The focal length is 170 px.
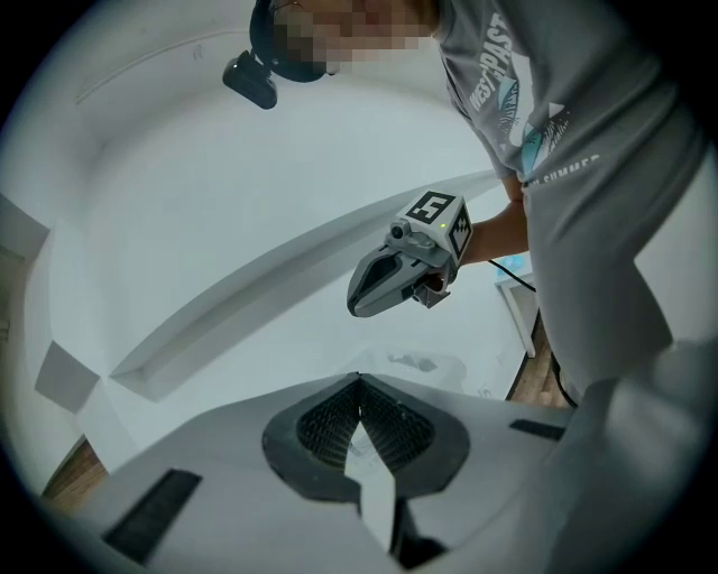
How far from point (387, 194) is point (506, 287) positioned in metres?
0.99

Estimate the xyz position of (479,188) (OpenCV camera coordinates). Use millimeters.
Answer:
(1103, -916, 1244)

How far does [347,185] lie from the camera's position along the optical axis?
56.5 cm

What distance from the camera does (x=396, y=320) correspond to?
678mm

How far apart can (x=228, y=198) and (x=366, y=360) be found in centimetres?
71.3

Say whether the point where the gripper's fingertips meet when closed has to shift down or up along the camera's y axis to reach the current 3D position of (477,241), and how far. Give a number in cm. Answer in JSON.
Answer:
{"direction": "up", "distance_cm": 13.3}

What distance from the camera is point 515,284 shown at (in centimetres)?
87.0

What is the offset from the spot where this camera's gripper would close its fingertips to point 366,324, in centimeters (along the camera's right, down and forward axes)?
(1.5, 8.8, 52.7)

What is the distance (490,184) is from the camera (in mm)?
1398

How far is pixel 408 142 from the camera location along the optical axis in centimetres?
77.4

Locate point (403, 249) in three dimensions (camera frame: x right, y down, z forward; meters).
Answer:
(0.057, -0.050, 0.216)

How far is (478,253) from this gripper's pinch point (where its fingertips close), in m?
0.27

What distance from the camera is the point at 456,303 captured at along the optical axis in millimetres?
804

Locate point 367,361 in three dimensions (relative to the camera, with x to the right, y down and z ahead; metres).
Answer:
(0.027, 0.278, 0.604)

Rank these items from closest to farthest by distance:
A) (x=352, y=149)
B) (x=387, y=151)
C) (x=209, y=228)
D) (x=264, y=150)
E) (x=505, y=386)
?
(x=209, y=228), (x=264, y=150), (x=352, y=149), (x=387, y=151), (x=505, y=386)

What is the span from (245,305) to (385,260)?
1.731 ft

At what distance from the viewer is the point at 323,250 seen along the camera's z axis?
2.132 ft

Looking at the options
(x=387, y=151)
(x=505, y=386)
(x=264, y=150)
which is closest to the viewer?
(x=264, y=150)

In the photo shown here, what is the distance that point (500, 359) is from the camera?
2.774 ft

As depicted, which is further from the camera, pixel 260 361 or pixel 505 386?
pixel 505 386

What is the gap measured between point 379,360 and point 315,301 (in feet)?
1.08

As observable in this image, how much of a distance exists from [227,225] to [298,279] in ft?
0.97

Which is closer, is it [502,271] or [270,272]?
[270,272]

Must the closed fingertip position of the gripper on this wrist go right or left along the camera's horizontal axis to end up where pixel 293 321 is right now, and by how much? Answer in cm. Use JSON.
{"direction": "left", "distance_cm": 23.9}

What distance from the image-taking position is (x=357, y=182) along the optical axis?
586 mm

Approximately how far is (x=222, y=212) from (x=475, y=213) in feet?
4.90

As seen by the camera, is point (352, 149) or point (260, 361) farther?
point (352, 149)
